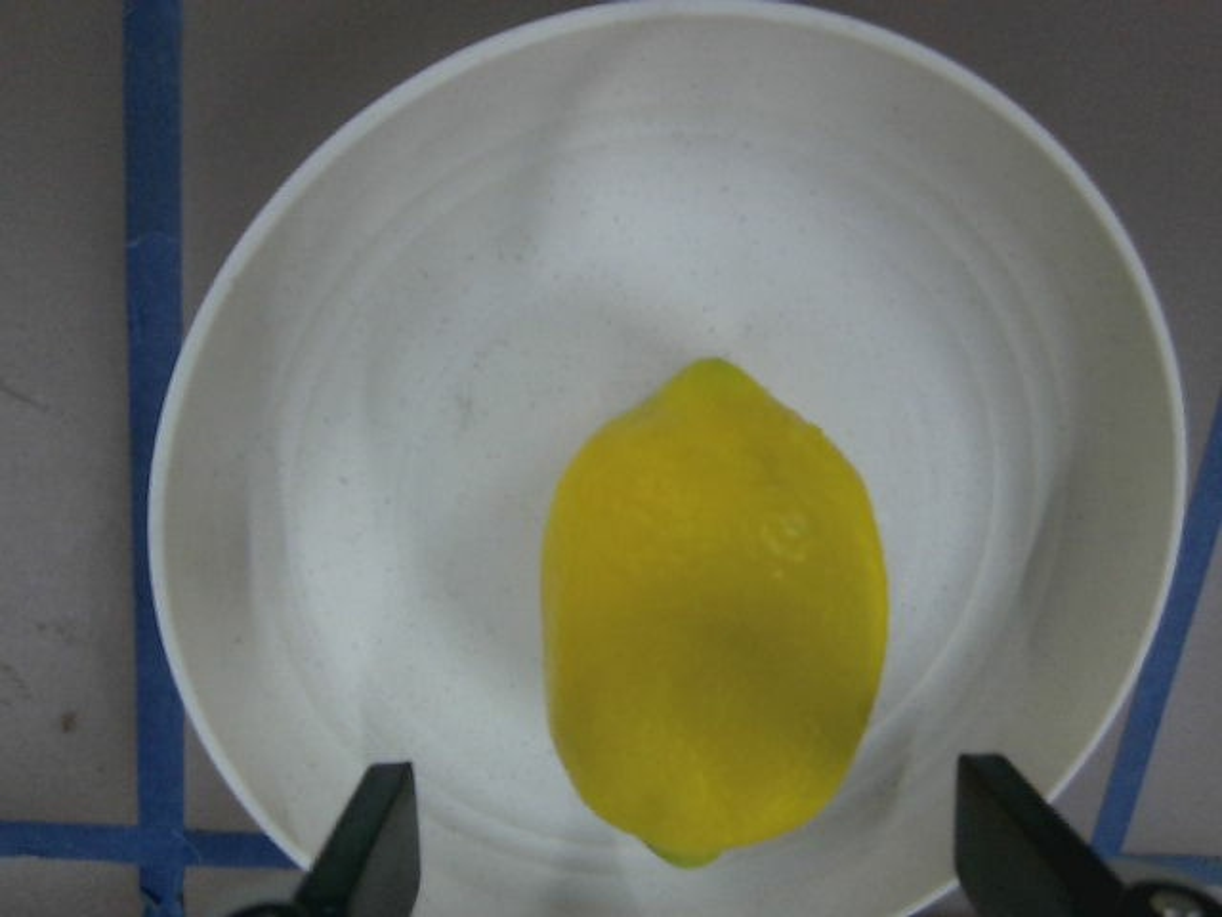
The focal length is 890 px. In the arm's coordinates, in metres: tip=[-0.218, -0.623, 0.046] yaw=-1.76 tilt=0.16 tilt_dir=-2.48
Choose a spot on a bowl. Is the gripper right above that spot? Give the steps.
Bowl: at (621, 191)
Going straight down, the gripper lands at: (680, 778)
Error right in the picture ≈ -0.005 m
Error up in the picture ≈ 0.104 m
Picture right, in the arm's axes = (cos(yaw), sin(yaw)) = (cos(-1.76), sin(-1.76)) = (-0.188, -0.982)
Picture up, in the arm's axes = (-sin(yaw), cos(yaw)) = (0.982, -0.188)
Move = error right · picture right + error up · picture up = -0.005 · (-0.188, -0.982) + 0.104 · (0.982, -0.188) = (0.103, -0.015) m
Goal = tip + move = (-0.218, -0.623) + (0.103, -0.015) = (-0.115, -0.638) m
Distance to move = √(0.103² + (-0.015)²) = 0.104 m
Lined up (within 0.02 m)? 0.104 ≥ 0.02, so no
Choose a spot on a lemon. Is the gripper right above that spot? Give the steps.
Lemon: at (715, 577)
Going straight down, the gripper lands at: (680, 778)
Error right in the picture ≈ 0.002 m
Error up in the picture ≈ 0.044 m
Picture right, in the arm's axes = (cos(yaw), sin(yaw)) = (cos(-1.76), sin(-1.76)) = (-0.188, -0.982)
Picture up, in the arm's axes = (-sin(yaw), cos(yaw)) = (0.982, -0.188)
Move = error right · picture right + error up · picture up = 0.002 · (-0.188, -0.982) + 0.044 · (0.982, -0.188) = (0.043, -0.010) m
Goal = tip + move = (-0.218, -0.623) + (0.043, -0.010) = (-0.175, -0.633) m
Distance to move = √(0.043² + (-0.010)²) = 0.044 m
Lined up (within 0.02 m)? 0.044 ≥ 0.02, so no
